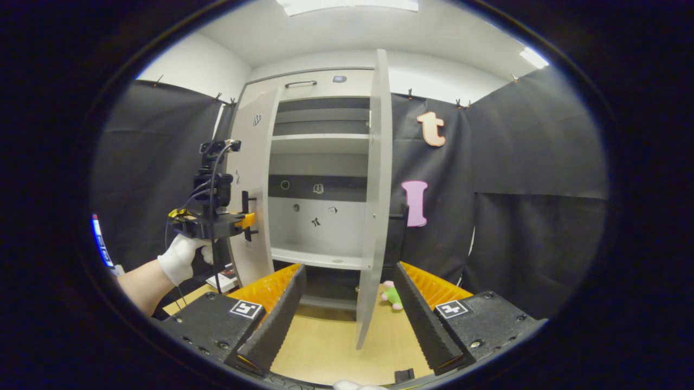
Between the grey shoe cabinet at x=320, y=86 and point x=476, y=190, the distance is 43.4 in.
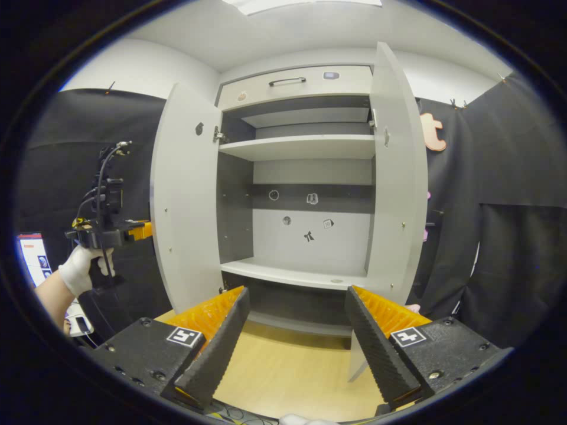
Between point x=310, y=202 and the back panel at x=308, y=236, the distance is 6.5 in.
